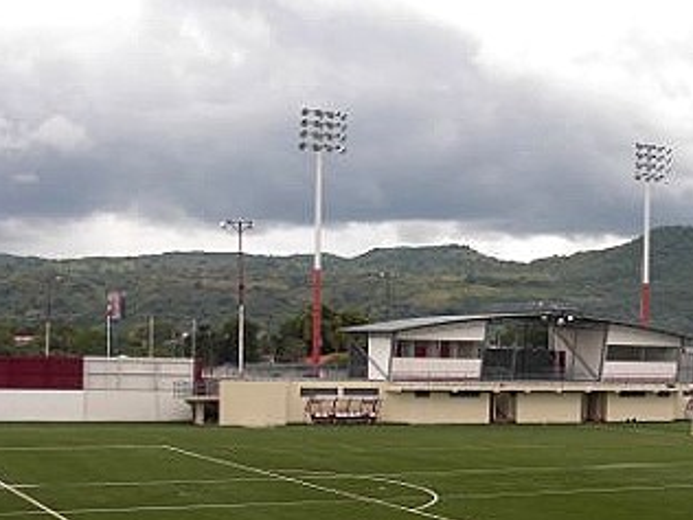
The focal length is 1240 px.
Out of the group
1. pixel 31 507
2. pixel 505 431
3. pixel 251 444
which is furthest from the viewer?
pixel 505 431

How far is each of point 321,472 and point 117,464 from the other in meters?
7.78

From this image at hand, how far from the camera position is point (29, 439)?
57.0 meters

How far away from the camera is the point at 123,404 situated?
73997mm

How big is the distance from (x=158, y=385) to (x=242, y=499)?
3923 centimetres

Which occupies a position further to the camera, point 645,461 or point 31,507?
point 645,461

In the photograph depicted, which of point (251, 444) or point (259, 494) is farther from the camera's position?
point (251, 444)

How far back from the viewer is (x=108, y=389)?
242 feet

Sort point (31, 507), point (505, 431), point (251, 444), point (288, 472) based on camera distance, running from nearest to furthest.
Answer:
point (31, 507) < point (288, 472) < point (251, 444) < point (505, 431)

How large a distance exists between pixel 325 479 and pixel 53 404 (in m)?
34.6

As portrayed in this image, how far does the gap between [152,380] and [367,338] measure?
13650mm

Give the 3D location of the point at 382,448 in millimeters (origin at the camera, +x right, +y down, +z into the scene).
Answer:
(1627, 8533, 55839)

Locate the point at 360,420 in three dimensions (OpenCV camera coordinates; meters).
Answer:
(0.84, 9.55, 73.82)

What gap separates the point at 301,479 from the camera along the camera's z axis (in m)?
41.9

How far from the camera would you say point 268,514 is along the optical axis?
33.0 meters

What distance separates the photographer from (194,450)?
174 feet

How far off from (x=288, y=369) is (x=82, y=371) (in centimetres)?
1327

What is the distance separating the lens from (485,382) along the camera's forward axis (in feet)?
251

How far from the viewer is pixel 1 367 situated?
71482 mm

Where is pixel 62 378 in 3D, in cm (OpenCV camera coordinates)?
(-1632, 687, 7265)

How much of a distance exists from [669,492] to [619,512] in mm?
5940

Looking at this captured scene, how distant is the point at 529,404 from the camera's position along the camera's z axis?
78.4 m

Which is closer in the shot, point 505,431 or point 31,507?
point 31,507
